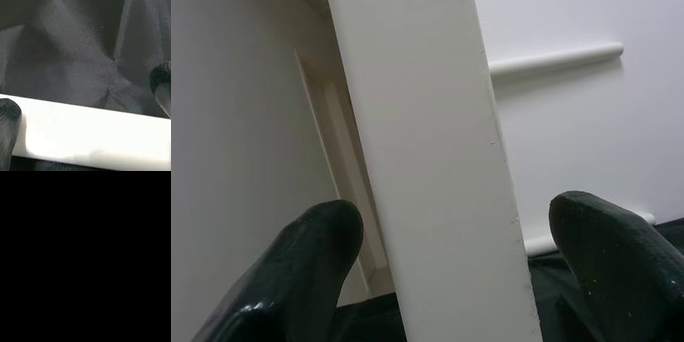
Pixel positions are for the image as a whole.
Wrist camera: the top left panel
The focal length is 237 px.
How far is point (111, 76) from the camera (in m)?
0.155
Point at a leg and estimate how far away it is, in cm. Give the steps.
Position in the image: (69, 138)
Edges: (36, 158), (45, 101)
Span in the image = √((45 - 36)² + (158 - 101)²) = 58 px
True span ≈ 2.7 cm
Distance = focal length · true span / span in the image = 237 · 2.7 / 58 = 11.0 cm
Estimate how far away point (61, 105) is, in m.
0.118
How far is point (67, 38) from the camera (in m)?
0.167
